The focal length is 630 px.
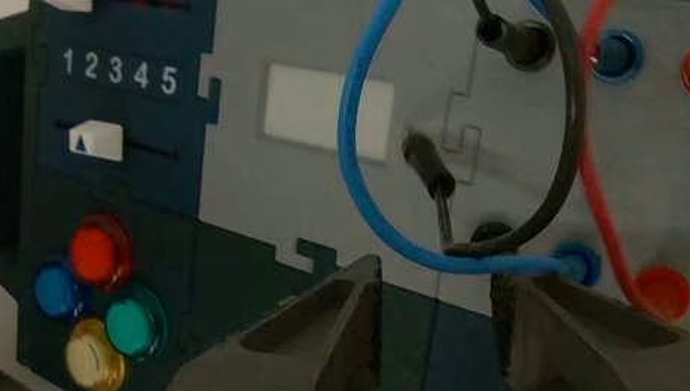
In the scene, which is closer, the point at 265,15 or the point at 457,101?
the point at 457,101

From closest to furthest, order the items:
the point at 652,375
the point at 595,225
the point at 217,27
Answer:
the point at 652,375 < the point at 595,225 < the point at 217,27

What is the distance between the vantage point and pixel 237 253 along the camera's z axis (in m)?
0.24

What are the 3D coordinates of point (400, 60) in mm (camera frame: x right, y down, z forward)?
(17, -41, 190)

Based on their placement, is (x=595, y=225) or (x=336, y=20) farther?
(x=336, y=20)

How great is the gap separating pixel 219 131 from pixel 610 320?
0.17 meters

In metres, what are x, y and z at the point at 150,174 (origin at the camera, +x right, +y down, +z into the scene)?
(-0.076, -0.009, 0.256)

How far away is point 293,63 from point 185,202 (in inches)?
2.89

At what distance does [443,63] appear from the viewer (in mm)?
182

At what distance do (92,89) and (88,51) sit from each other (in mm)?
16

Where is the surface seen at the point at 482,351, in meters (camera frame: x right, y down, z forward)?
(0.041, 0.046, 0.187)

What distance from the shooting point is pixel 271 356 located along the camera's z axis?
3.52 inches

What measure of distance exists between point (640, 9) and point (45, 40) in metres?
0.24

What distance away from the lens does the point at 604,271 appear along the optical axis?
0.540ft

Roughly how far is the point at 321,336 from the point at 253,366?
0.51 inches

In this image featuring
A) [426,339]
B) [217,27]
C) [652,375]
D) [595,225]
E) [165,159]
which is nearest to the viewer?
[652,375]

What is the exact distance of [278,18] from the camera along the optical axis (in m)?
0.21

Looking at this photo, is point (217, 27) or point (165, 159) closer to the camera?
point (217, 27)

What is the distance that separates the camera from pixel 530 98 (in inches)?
6.68

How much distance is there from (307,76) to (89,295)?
0.484 ft

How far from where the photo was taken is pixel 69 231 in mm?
287

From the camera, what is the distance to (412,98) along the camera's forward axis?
0.622 ft

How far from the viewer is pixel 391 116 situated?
195mm
